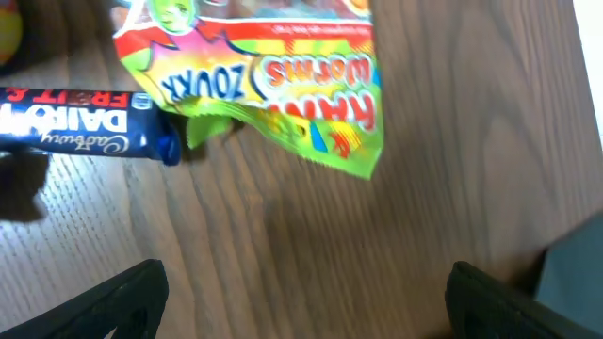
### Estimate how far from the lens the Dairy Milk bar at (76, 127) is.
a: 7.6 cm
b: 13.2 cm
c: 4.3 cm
b

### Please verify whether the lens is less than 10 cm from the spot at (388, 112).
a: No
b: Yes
a

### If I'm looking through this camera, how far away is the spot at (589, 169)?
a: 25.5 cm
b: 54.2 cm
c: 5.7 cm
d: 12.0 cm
a

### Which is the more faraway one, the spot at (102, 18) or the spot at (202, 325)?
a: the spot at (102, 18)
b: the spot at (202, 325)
b

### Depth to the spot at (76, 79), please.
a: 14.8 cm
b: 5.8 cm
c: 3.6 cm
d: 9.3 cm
a

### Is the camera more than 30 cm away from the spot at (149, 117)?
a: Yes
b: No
b

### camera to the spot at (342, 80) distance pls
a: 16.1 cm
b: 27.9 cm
a

